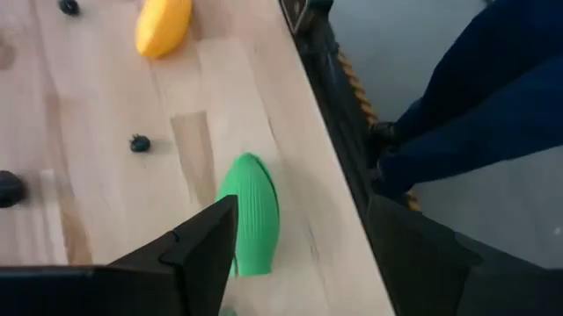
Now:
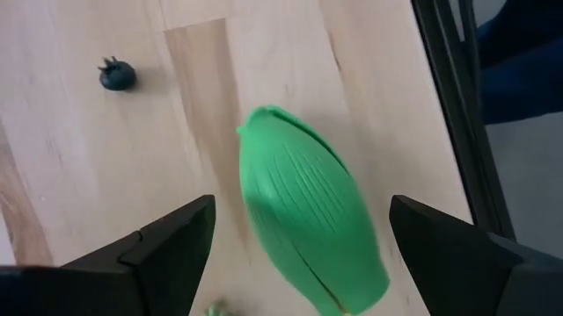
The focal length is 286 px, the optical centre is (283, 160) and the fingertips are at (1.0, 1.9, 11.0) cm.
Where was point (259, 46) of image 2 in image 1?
[226, 126]
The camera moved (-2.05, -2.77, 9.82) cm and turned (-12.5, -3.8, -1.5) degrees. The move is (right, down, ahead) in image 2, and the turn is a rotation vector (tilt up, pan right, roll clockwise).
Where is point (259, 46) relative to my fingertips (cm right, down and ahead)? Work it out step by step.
In image 1: (226, 126)
Lens distortion: small
Without the rotation = (226, 126) rotated by (12.5, 3.8, 1.5) degrees = (245, 59)
Parallax in x = 245 - 259 = -14 px
Pixels from centre = 245 - 283 = -38 px
Depth = (focal length · move right - pixels from centre · move ahead) / parallax = (286 · (-2.05) - (-38) · 9.82) / (-14) = (-586.3 - (-373.16)) / (-14) = -213.14 / (-14) = 15.2 cm
Right of the camera = (x - centre x) · depth / focal length = (259 - 283) · 15.2 / 286 = -1.3 cm
Down from the camera = (y - centre y) · depth / focal length = (46 - 160) · 15.2 / 286 = -6.1 cm
From the fingertips = (right, down, depth) - fingertips = (-1.3, -6.1, 15.2) - (1.0, 1.9, 11.0) = (-2.3, -8.0, 4.2) cm
If I closed now, would that point be between the fingertips? no
